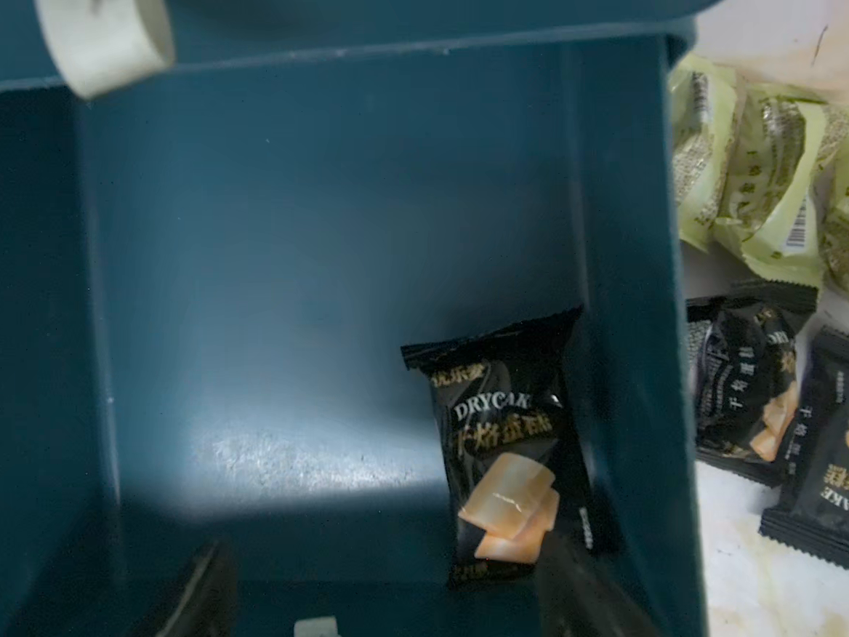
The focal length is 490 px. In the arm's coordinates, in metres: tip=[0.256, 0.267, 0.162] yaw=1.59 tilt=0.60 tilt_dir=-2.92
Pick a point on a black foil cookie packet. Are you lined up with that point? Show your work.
Black foil cookie packet: at (511, 448)
Going straight down, the gripper lands at: (412, 477)
Error right in the image ≈ 0.031 m
Error up in the image ≈ 0.013 m
Image right, in the arm's axes = (cos(yaw), sin(yaw)) = (cos(1.59), sin(1.59)) = (-0.019, 1.000)
Image up, in the arm's axes = (-sin(yaw), cos(yaw)) = (-1.000, -0.019)
Move = error right × image right + error up × image up = 0.031 × (-0.019, 1.000) + 0.013 × (-1.000, -0.019) = (-0.014, 0.031) m
Goal = tip + move = (0.256, 0.267) + (-0.014, 0.031) = (0.242, 0.298) m
Length of the move = √((-0.014)² + 0.031²) = 0.034 m
Lined up (within 0.02 m)? 0.034 ≥ 0.02, so no
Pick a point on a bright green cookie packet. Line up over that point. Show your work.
Bright green cookie packet: at (704, 87)
Going straight down, the gripper lands at: (412, 477)
Error right in the image ≈ 0.121 m
Error up in the image ≈ 0.142 m
Image right, in the arm's axes = (cos(yaw), sin(yaw)) = (cos(1.59), sin(1.59)) = (-0.019, 1.000)
Image up, in the arm's axes = (-sin(yaw), cos(yaw)) = (-1.000, -0.019)
Move = error right × image right + error up × image up = 0.121 × (-0.019, 1.000) + 0.142 × (-1.000, -0.019) = (-0.144, 0.118) m
Goal = tip + move = (0.256, 0.267) + (-0.144, 0.118) = (0.112, 0.385) m
Length of the move = √((-0.144)² + 0.118²) = 0.186 m
Lined up already (within 0.02 m)? 0.186 ≥ 0.02, so no
